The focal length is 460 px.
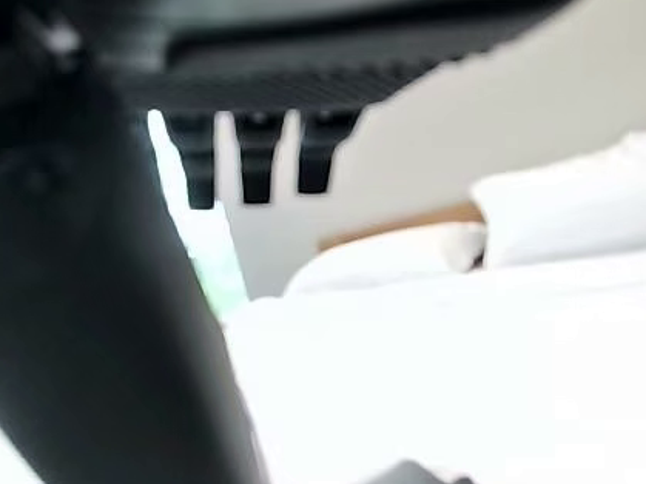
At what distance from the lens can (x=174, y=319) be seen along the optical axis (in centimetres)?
7.1

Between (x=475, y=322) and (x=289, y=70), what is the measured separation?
687 mm

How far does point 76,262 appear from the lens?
5.9cm

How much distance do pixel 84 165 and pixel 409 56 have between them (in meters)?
0.04

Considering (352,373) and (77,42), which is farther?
(352,373)

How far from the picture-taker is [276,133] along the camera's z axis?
0.12 m

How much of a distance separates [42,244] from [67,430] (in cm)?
3.3

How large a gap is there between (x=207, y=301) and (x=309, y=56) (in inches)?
1.71

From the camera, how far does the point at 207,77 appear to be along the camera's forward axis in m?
0.06

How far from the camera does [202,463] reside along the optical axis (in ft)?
0.28

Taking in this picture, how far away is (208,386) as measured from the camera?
8.0 cm

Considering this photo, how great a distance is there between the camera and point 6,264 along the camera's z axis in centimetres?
5.6

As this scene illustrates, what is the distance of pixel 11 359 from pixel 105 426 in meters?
0.02

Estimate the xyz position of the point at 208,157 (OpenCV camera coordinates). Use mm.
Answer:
(-31, -22, 121)

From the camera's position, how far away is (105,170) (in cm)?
5.8

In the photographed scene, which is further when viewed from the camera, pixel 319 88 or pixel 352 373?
pixel 352 373

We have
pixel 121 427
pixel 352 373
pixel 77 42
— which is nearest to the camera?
pixel 77 42

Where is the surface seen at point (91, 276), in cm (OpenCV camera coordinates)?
(-3.2, 0.5, 6.1)

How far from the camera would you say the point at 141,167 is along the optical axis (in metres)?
0.06

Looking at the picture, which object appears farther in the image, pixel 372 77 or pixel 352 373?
pixel 352 373

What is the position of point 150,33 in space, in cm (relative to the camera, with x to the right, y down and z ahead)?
(-2.0, -2.5, 5.1)

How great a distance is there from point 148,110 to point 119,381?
41 mm

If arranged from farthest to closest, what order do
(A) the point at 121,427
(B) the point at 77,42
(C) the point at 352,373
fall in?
1. (C) the point at 352,373
2. (A) the point at 121,427
3. (B) the point at 77,42
